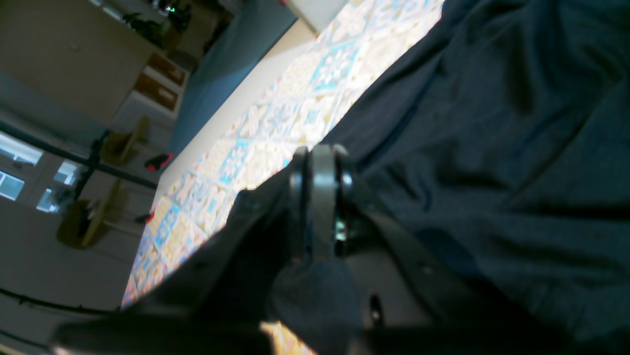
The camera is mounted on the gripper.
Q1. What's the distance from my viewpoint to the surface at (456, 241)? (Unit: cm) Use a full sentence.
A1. Seen from the camera, the surface at (456, 241) lies at a depth of 16.8 cm.

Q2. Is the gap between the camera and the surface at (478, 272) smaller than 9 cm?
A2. no

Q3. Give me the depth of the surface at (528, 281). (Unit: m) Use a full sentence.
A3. In this image, the depth of the surface at (528, 281) is roughly 0.139 m.

